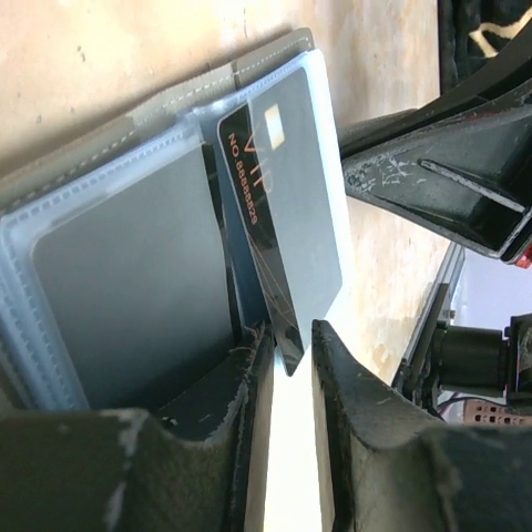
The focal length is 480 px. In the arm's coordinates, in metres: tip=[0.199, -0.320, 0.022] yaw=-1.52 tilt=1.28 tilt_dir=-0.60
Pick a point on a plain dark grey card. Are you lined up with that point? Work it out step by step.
Plain dark grey card: at (131, 268)
Where the gripper would land if it went straight down: (286, 327)
Gap right in the image ~ -0.062 m
Gap up in the image ~ 0.018 m
Image right, in the arm's axes = (cos(yaw), sin(yaw)) = (cos(-1.52), sin(-1.52)) = (0.051, -0.999)
Image up, in the arm's axes = (-sin(yaw), cos(yaw)) = (0.999, 0.051)
Move = gap right * image right + gap up * image up = -0.062 * (0.051, -0.999) + 0.018 * (0.999, 0.051) = (0.015, 0.063) m
Goal = tip + move = (0.199, -0.320) + (0.015, 0.063) = (0.214, -0.257) m
Length of the move = sqrt(0.015**2 + 0.063**2) = 0.065 m
Lined up (within 0.02 m)? 0.065 >= 0.02, so no
